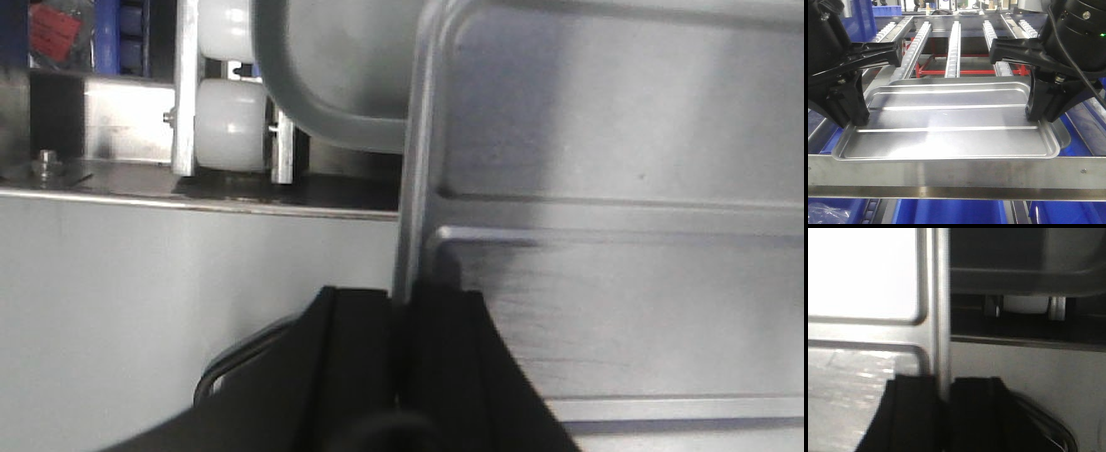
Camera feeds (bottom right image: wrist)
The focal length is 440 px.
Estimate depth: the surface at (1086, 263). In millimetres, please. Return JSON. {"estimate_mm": 223}
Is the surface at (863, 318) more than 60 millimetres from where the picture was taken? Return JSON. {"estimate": true}
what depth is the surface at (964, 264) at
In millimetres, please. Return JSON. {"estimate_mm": 232}
